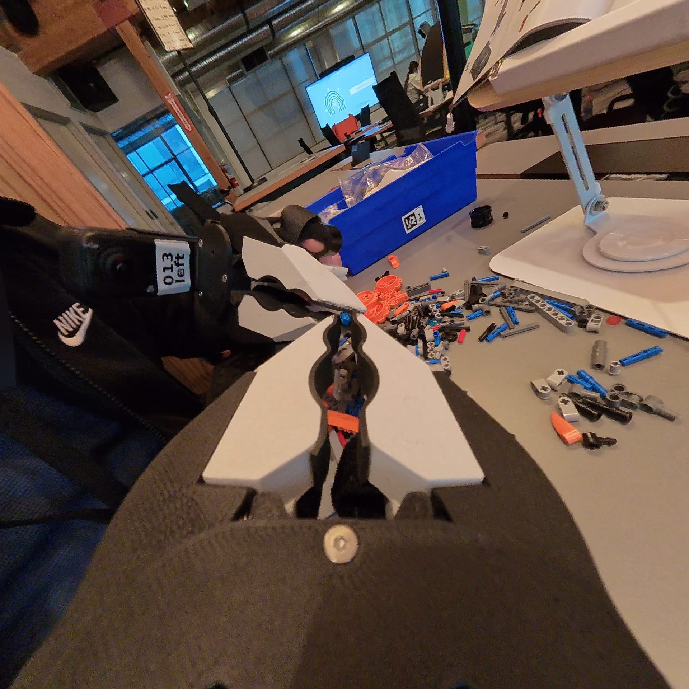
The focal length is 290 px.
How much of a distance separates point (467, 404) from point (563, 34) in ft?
0.880

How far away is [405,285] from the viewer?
40.4cm

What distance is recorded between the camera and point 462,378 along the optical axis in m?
0.248

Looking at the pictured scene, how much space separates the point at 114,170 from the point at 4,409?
562.6 cm

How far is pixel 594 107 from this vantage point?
209.3 cm

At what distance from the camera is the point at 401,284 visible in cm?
40.8

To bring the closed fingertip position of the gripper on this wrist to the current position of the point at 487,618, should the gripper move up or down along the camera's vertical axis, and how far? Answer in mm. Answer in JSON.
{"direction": "down", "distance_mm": 54}

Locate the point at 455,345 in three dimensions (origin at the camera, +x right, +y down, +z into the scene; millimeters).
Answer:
(107, 1, 279)

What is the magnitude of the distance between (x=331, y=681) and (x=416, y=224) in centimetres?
53.3

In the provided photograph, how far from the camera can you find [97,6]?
129.52 inches

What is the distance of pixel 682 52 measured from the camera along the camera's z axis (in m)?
0.155

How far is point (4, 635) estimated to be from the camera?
15.2 cm

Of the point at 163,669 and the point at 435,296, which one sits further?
the point at 435,296

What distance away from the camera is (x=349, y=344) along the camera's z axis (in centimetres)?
34.4

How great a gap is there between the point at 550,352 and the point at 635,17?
195 millimetres

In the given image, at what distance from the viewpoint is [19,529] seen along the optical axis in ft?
0.566

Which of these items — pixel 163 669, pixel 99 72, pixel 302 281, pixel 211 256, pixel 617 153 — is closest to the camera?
pixel 163 669

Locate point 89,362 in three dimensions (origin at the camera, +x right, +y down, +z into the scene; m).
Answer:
(-0.220, 0.016, 0.250)

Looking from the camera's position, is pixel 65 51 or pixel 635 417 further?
pixel 65 51

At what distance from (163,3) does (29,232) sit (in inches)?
113.35

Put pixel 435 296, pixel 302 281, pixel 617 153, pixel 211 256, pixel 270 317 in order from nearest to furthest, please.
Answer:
1. pixel 302 281
2. pixel 270 317
3. pixel 211 256
4. pixel 435 296
5. pixel 617 153

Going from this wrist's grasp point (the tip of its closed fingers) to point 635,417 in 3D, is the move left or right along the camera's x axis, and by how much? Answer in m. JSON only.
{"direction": "right", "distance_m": 0.174}

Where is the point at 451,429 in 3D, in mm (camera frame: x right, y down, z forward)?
(28, 22, 75)

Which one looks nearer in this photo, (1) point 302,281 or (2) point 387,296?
(1) point 302,281

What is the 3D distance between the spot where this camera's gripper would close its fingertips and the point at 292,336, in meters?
0.044

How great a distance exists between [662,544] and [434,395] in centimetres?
14.9

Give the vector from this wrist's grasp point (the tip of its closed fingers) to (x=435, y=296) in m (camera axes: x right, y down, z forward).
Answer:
(0.107, -0.042, 0.192)
